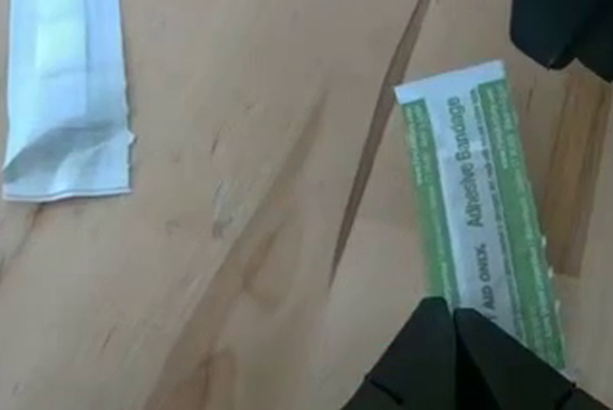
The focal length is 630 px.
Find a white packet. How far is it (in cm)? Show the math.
Position in the image: (70, 133)
Edge pixels: (10, 73), (123, 73)
Size in the image = 123 - 10 = 113 px
True size: about 2.2 cm
Depth = focal length * true size / size in the image = 630 * 2.2 / 113 = 12.3 cm
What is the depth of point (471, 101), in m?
0.12
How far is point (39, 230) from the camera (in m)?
0.11
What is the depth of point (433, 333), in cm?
9.3
